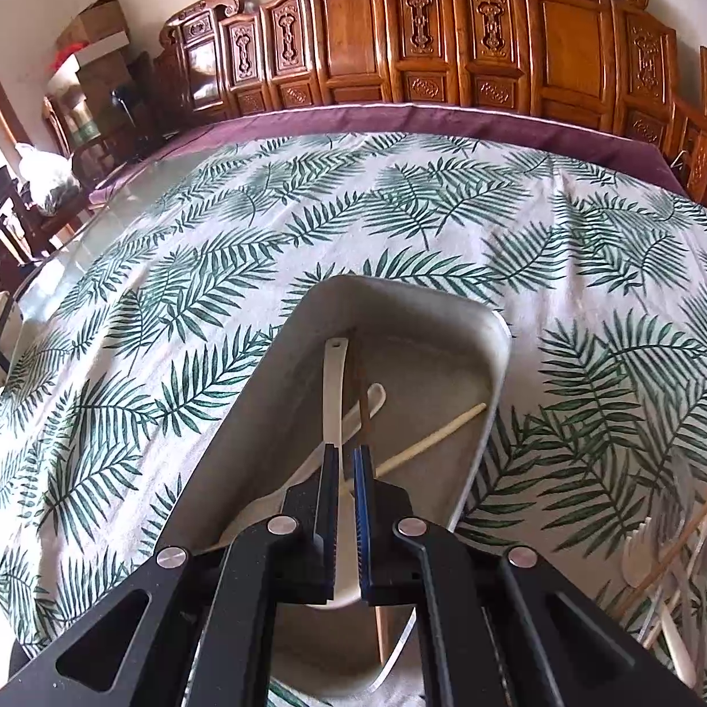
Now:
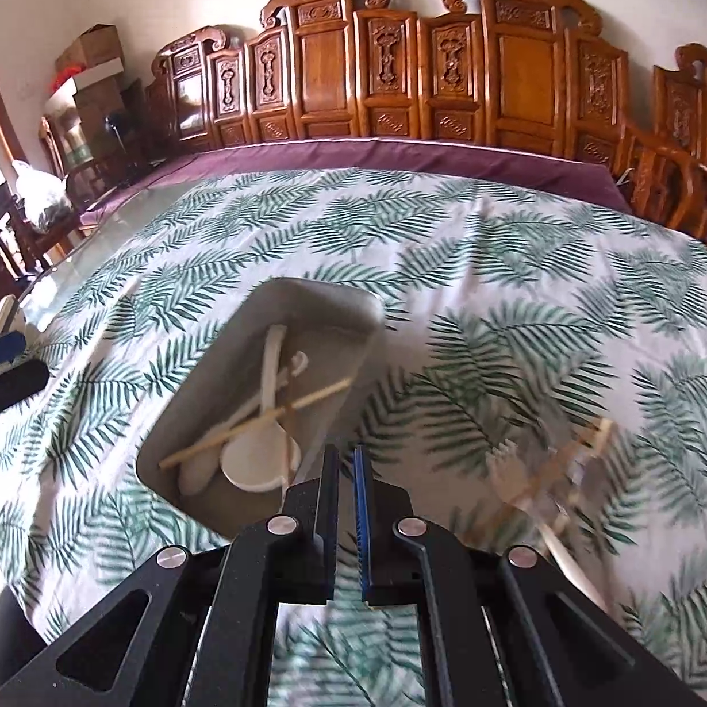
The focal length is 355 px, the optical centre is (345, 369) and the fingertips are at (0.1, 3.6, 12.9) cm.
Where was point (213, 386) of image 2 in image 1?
[259, 429]
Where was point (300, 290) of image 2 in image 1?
[370, 292]
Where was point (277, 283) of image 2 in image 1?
[339, 282]
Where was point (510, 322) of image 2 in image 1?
[627, 343]
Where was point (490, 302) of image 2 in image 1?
[601, 313]
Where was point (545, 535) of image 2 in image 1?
[662, 617]
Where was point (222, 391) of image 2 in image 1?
[267, 441]
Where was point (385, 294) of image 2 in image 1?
[477, 295]
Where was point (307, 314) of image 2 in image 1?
[377, 325]
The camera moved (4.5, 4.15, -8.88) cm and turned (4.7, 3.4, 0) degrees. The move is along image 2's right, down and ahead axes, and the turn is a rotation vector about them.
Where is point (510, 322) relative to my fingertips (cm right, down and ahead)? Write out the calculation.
Same point in image 1: (627, 343)
Lens distortion: too large to triangulate
Depth by eye: about 30.7 cm
Right of the camera: about 15.5 cm
Down from the camera: about -4.4 cm
From the fingertips = (right, down, depth) - fingertips = (15.5, -4.4, 30.7) - (0.1, 3.6, 12.9) = (15.4, -8.0, 17.8) cm
Between the fingers? no
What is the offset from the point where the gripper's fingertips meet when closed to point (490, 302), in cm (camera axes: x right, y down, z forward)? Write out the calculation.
Same point in image 1: (601, 313)
Lens distortion: too large to triangulate
Depth by eye: about 32.8 cm
Right of the camera: about 14.3 cm
Down from the camera: about -6.7 cm
From the fingertips = (right, down, depth) - fingertips = (14.3, -6.7, 32.8) - (0.1, 3.6, 12.9) = (14.2, -10.3, 19.9) cm
Between the fingers? no
